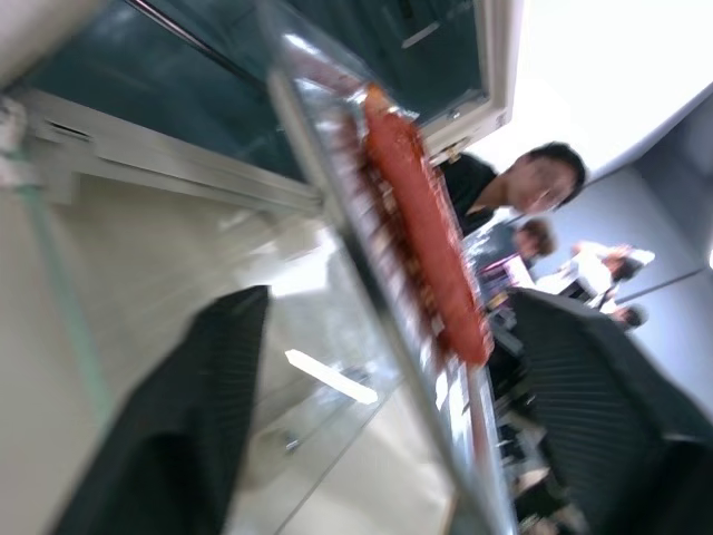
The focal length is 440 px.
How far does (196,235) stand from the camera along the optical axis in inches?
8.56

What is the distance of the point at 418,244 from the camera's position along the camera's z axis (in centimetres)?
14.3

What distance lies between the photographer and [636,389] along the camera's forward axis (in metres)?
0.06

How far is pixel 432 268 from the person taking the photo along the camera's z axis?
0.14 metres

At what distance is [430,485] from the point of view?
13.42 inches

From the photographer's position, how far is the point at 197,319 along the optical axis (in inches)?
3.36

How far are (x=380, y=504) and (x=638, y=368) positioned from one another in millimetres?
244

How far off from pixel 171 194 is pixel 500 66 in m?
0.24

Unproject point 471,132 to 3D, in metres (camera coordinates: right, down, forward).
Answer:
(0.092, -0.109, 0.347)

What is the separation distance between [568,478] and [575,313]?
2.9cm

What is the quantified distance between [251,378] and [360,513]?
20.1cm

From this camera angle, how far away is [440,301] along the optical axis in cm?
14.4

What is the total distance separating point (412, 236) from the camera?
0.472 feet

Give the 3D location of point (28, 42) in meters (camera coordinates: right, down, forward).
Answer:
(-0.086, -0.059, 0.113)

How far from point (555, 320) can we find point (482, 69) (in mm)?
285

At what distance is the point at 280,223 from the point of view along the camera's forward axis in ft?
1.01

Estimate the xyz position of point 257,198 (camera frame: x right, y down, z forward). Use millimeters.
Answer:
(-64, -46, 288)
